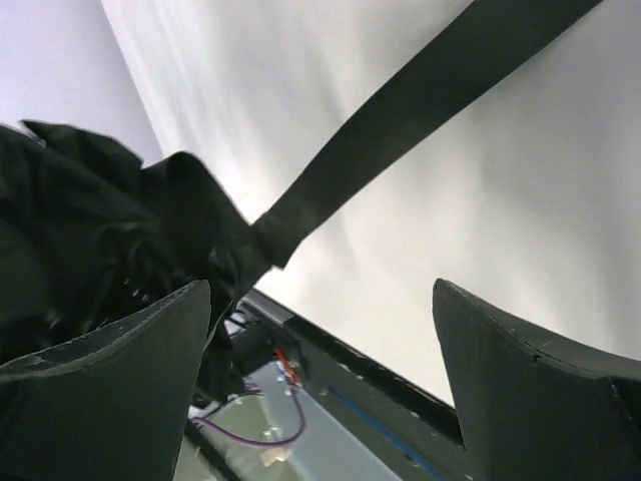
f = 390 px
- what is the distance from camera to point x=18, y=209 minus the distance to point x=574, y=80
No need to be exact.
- Around 1 inch.
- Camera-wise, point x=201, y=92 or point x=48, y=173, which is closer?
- Point x=48, y=173.
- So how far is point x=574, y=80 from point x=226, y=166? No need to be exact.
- Around 17 inches.
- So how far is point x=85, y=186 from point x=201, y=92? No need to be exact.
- Around 13 inches.
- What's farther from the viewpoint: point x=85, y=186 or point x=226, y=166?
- Point x=226, y=166.
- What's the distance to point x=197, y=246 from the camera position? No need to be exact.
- Around 8 inches.
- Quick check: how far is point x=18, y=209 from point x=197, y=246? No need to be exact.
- Around 3 inches.
